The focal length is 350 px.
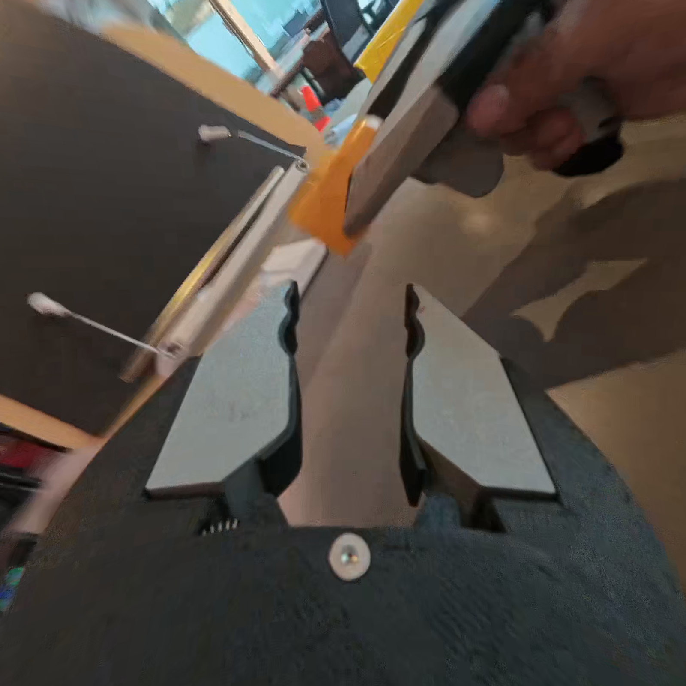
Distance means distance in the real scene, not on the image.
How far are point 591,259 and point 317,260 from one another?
0.852 ft

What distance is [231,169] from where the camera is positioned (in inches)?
11.59

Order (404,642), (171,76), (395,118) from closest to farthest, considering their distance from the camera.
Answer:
1. (404,642)
2. (395,118)
3. (171,76)

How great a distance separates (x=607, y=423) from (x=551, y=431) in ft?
0.308

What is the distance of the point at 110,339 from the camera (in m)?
0.237

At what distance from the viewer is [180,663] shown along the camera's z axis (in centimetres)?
4.4

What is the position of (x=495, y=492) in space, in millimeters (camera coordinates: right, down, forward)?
(28, 26, 64)

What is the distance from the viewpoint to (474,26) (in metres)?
0.103

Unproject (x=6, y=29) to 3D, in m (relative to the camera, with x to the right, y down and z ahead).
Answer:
(-0.284, -0.267, 0.278)

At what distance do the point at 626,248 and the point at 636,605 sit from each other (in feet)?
0.596

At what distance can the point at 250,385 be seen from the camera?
8.6cm

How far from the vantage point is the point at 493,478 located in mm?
66

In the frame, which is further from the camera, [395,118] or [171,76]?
[171,76]

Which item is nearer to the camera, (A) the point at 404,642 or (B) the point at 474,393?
(A) the point at 404,642

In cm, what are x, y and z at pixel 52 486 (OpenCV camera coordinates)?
(-39.3, 19.0, 50.0)

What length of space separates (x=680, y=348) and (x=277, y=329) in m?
0.160

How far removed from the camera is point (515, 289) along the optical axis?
0.658 feet

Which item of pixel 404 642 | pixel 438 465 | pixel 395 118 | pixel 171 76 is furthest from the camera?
pixel 171 76

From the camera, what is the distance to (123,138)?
275mm

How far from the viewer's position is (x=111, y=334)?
0.781 ft

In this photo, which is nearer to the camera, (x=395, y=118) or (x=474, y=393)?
(x=474, y=393)

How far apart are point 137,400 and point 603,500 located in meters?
0.249

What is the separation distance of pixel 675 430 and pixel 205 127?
1.235 ft
